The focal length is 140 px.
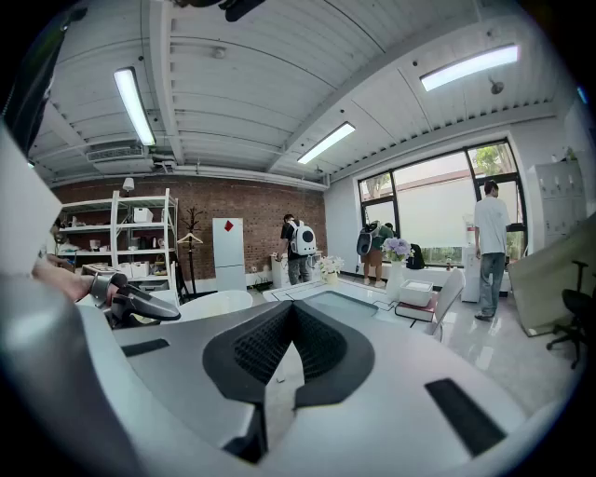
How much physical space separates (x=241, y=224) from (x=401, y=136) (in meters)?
3.485

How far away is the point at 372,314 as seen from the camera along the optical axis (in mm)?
513

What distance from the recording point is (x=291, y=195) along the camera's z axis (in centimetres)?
384.8

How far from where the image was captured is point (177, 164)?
2.290m

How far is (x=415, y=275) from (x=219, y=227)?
3778mm

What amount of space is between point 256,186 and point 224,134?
1482mm

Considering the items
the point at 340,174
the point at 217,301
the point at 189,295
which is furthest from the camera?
the point at 340,174

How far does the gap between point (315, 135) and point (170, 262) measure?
137.77 inches

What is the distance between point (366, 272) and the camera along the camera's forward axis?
9.659 ft

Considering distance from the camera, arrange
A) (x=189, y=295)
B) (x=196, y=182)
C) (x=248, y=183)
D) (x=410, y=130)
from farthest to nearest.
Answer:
(x=248, y=183) > (x=196, y=182) > (x=189, y=295) > (x=410, y=130)

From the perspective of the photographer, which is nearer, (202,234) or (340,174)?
(202,234)

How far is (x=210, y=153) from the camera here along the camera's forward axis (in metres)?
2.468

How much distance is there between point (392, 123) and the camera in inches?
66.92

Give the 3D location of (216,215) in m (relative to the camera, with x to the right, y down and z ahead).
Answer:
(-1.760, -0.396, 2.834)

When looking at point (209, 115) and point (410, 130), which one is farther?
point (410, 130)

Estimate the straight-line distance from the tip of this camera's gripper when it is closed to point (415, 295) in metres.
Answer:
0.627

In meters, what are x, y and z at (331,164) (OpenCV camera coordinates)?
(0.913, -1.790, 3.360)

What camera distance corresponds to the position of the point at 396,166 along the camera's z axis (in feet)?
8.586

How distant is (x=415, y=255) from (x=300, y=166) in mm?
3307

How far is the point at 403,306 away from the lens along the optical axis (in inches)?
18.07

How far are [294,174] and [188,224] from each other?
3.007 meters

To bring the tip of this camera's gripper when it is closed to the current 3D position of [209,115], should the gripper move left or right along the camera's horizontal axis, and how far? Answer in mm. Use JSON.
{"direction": "left", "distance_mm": 1264}

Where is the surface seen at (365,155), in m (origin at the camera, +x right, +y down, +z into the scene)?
(1.607, -1.835, 2.841)

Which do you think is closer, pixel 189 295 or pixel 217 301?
pixel 217 301

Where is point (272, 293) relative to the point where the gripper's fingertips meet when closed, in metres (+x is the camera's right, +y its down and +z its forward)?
(-0.152, 0.335, 0.765)

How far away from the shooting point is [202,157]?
256.4 cm

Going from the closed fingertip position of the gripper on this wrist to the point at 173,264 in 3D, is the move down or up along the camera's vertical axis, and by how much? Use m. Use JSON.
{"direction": "down", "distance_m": 0.406}
